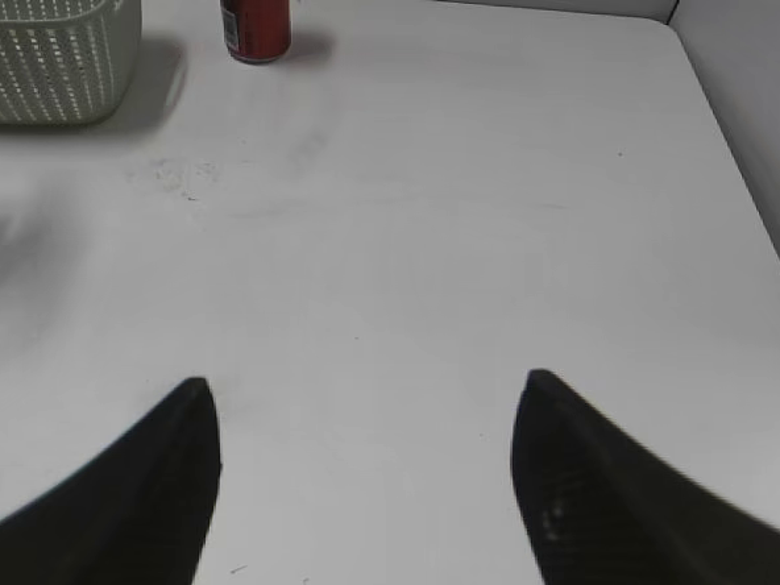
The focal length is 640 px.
What distance is the basket @ x=36, y=62 from the robot's fingertips? Report lengths in inches. Spell it out.
thirteen inches
